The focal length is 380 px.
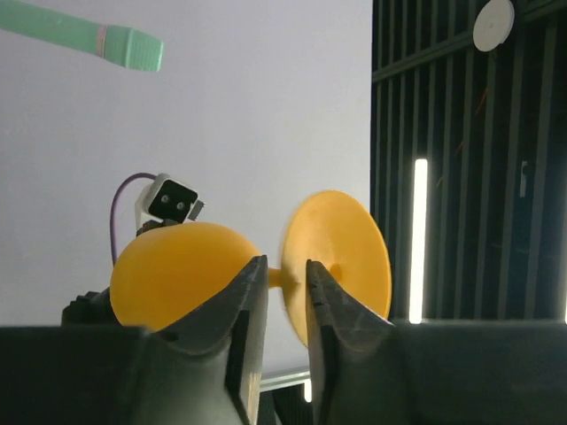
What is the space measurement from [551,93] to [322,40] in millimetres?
1261

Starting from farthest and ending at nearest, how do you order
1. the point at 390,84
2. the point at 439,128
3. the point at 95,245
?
the point at 390,84 > the point at 439,128 > the point at 95,245

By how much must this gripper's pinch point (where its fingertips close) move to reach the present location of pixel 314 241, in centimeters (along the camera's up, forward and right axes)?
(0.6, 1.7, 1.4)

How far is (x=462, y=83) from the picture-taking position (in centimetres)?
215.8

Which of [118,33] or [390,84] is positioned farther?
[390,84]

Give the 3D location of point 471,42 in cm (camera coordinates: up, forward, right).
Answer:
(91.0, 201.9, 101.0)

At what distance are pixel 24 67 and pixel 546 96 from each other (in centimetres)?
187.6

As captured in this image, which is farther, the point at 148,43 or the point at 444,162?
the point at 444,162

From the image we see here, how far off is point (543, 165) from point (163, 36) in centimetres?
163.9

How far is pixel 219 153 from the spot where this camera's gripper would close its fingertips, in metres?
0.74

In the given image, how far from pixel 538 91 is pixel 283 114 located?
148.4 centimetres

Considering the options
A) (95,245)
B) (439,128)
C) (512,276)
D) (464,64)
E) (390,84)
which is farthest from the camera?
(390,84)

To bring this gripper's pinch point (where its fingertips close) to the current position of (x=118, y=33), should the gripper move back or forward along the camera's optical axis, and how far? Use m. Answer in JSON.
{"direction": "forward", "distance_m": 0.279}

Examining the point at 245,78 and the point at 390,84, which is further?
the point at 390,84

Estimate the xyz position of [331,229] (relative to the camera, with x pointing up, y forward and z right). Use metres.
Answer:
(-0.008, 0.173, 0.022)

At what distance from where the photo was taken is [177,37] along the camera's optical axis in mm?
811

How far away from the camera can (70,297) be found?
0.79 metres

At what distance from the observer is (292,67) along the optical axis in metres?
0.90

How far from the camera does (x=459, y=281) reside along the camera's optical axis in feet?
7.04

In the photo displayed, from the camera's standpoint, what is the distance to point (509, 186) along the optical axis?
1816mm

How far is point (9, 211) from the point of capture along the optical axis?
73.8cm

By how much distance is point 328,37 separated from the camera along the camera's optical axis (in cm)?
92.4

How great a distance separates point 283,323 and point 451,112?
1.75 meters

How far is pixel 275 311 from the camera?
939 mm

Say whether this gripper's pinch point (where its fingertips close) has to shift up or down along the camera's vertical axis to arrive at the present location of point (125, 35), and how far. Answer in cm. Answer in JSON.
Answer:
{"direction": "up", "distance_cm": 21.7}

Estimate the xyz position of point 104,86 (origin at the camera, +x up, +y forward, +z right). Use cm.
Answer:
(25.4, 77.3, -36.1)

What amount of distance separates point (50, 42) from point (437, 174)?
89.23 inches
